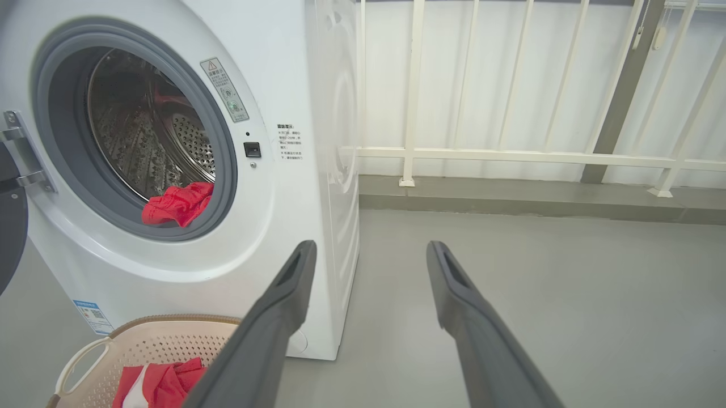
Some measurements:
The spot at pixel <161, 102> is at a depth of 29 inches.
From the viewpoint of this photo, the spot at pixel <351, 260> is 30 inches away.
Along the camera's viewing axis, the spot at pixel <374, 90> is 51 inches out.
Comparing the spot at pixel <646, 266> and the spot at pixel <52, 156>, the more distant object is the spot at pixel <646, 266>.
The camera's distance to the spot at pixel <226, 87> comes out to 14 inches.
